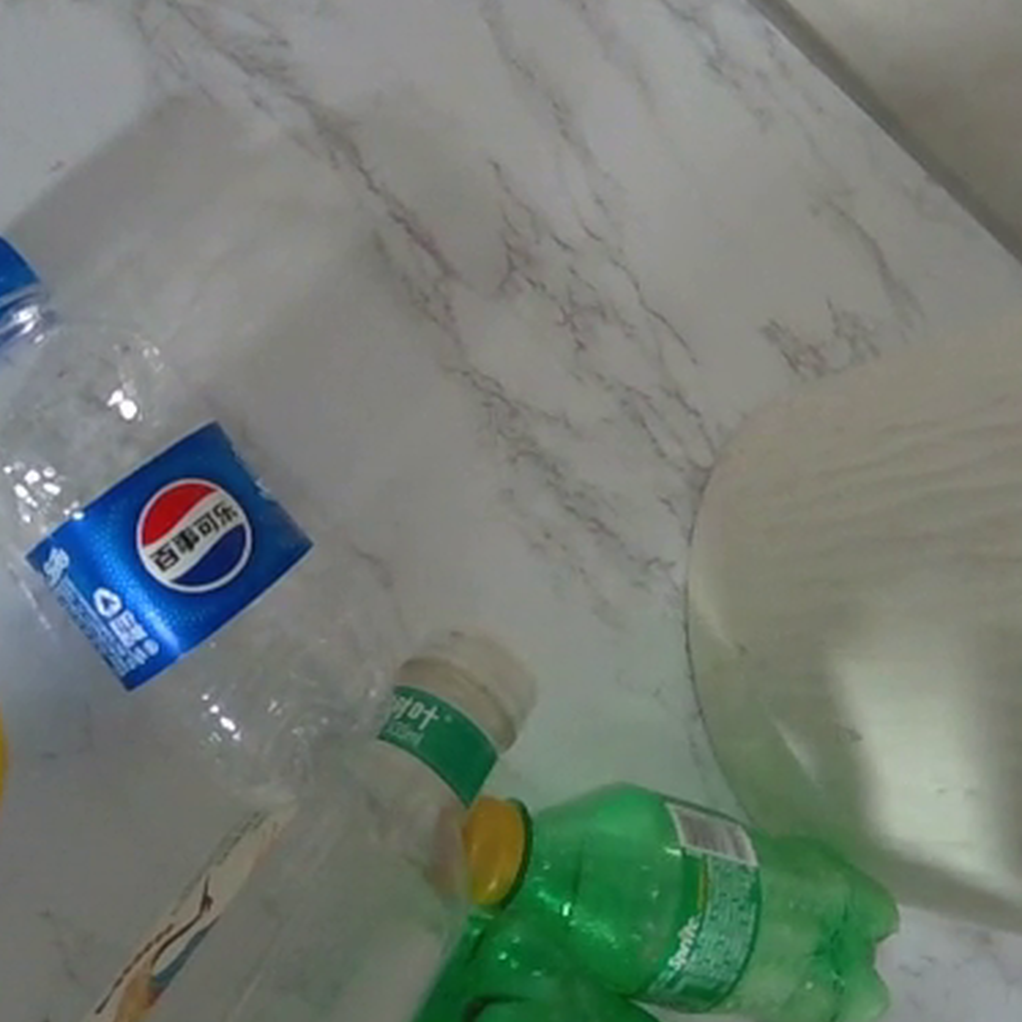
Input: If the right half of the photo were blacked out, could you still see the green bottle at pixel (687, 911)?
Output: no
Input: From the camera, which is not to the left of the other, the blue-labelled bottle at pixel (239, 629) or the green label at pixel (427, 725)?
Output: the green label
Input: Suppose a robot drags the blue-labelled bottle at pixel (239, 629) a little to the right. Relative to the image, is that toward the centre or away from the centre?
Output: toward the centre
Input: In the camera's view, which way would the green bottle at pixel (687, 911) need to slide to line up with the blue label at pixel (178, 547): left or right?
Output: left
